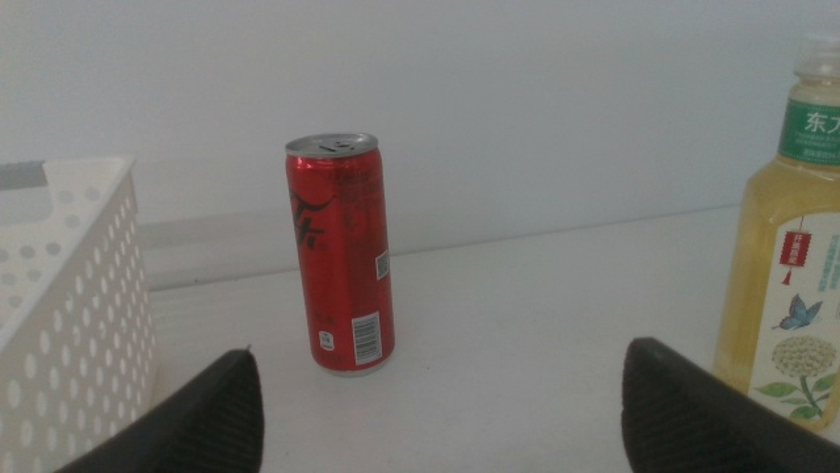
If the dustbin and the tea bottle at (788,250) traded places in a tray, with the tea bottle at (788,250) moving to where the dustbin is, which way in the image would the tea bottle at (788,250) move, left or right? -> Left
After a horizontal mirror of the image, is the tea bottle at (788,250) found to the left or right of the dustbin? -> Left
